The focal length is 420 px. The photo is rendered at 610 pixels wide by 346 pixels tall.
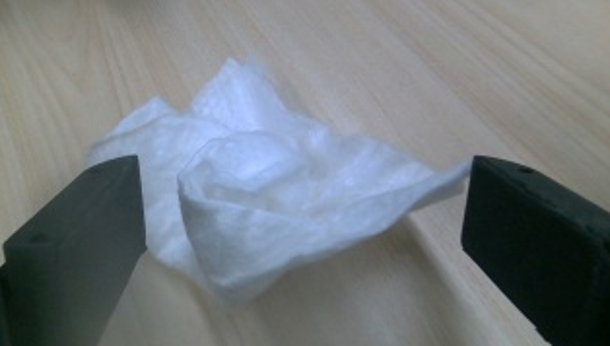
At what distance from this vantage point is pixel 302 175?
119 mm

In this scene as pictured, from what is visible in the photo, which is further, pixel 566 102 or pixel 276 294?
pixel 566 102

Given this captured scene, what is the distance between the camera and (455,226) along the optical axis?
0.133 meters

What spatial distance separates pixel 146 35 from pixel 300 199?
0.369 feet

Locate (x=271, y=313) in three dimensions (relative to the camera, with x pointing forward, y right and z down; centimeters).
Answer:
(12.3, -1.0, 4.0)

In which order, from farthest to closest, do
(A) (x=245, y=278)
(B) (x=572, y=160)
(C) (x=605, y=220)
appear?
(B) (x=572, y=160) → (A) (x=245, y=278) → (C) (x=605, y=220)

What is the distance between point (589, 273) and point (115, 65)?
170mm

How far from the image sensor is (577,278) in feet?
0.231

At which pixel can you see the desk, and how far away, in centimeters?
[486, 35], 16.6 centimeters

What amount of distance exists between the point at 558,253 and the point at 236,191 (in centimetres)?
7.1

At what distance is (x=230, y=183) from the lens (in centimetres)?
11.3

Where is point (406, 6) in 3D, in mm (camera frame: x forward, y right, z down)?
(175, 42, -69)

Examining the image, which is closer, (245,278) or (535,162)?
(245,278)

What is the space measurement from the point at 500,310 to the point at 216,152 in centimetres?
8.9

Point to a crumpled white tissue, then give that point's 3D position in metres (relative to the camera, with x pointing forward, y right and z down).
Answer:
(263, 181), at (0.116, -0.012, 0.002)

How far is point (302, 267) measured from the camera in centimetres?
12.8

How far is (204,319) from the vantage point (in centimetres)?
12.3

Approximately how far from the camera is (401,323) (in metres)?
0.121

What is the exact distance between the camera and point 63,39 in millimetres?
178
